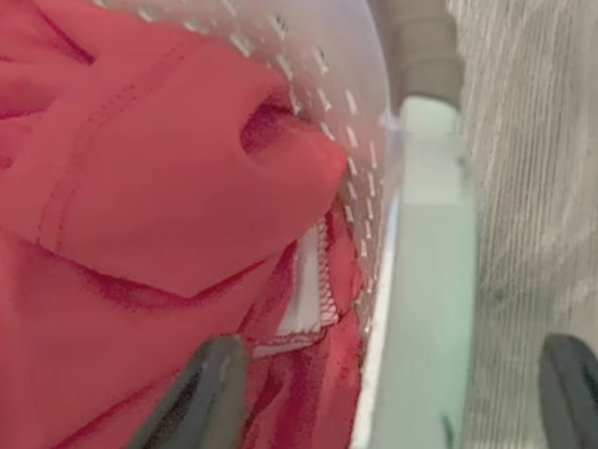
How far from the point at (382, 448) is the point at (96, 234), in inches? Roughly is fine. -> About 5 inches.
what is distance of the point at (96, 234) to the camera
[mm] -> About 179 millimetres.
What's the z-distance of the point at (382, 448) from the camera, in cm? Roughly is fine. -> About 8 centimetres.
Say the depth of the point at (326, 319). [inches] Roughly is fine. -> About 8 inches.
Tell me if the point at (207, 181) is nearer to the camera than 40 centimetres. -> Yes.
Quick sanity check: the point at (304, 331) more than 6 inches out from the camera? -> Yes.
